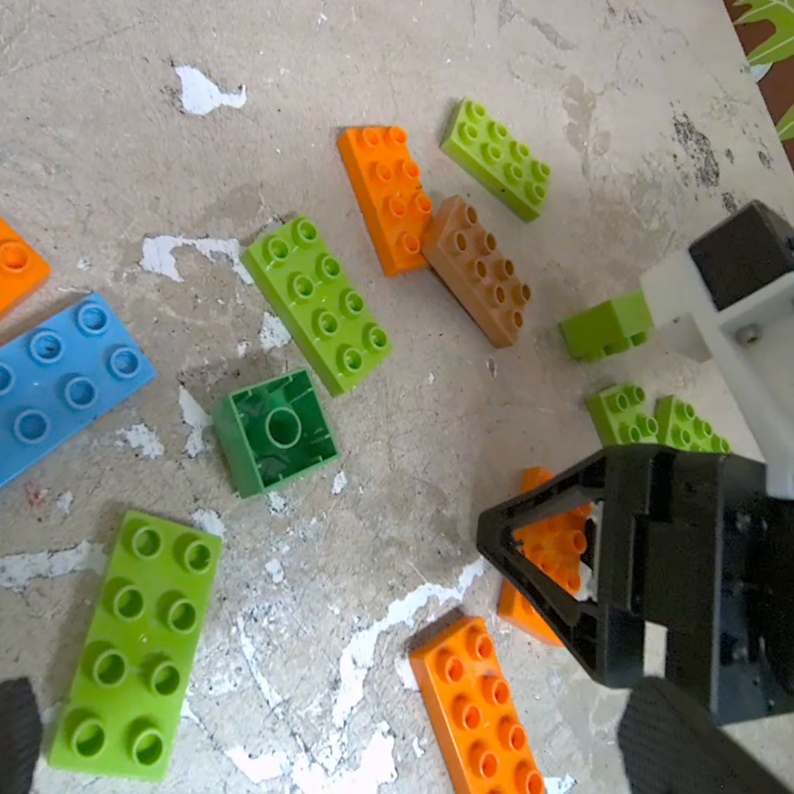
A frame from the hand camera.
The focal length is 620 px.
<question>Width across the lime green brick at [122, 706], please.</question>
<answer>about 0.031 m</answer>
